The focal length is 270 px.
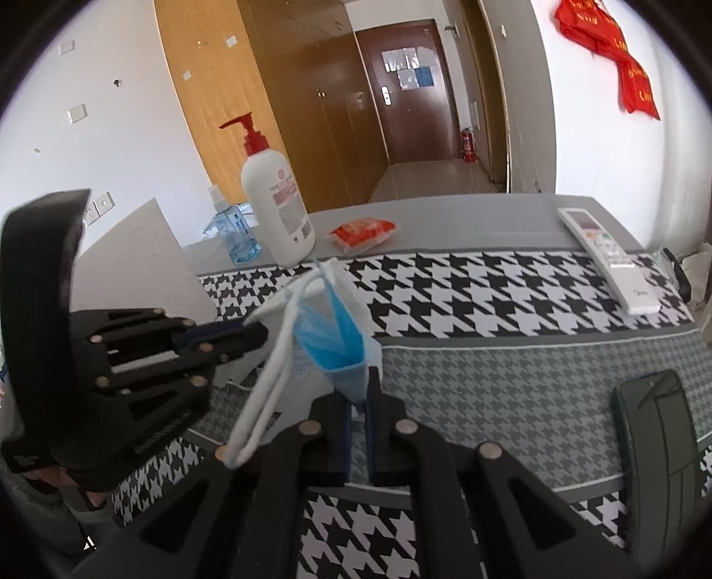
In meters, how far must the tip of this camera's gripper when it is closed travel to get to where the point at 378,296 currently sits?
0.131

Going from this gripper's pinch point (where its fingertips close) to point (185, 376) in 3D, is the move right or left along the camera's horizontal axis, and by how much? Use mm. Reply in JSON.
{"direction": "left", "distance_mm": 82}

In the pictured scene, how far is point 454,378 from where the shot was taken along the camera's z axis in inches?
6.64

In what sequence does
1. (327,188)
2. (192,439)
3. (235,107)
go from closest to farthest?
(192,439) → (235,107) → (327,188)

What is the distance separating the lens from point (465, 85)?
2.325m

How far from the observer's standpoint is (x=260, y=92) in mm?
980

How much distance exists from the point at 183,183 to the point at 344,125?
4.595ft

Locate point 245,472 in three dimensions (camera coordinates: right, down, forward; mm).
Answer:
(-32, 49, 63)

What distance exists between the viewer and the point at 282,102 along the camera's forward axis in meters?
1.118

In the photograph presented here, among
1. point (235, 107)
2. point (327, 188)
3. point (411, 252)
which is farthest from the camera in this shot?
point (327, 188)

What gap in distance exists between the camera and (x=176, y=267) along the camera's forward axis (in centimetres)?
23.5

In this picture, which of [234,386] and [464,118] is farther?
[464,118]

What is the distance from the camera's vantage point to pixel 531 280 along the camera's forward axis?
214 mm

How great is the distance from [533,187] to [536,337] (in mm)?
1456

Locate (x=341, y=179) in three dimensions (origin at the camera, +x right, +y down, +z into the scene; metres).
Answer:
(-0.111, -0.916, 1.881)

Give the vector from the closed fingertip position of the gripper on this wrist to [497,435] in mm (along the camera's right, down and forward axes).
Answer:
(81, 41, 1)

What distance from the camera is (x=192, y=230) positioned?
1315 millimetres

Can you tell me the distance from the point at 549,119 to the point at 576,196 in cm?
85.6

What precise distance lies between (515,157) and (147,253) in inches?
75.52

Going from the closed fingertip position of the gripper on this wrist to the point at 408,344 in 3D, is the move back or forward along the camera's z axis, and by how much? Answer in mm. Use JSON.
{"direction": "forward", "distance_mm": 70}

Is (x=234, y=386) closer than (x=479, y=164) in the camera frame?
Yes

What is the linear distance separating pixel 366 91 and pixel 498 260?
3429 mm

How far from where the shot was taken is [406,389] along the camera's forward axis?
172 mm

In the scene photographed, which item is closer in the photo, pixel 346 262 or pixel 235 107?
pixel 346 262

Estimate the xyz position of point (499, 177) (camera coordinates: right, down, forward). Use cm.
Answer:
(136.9, -120.2, 215.2)

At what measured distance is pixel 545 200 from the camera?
12.57 inches

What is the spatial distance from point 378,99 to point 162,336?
3754 millimetres
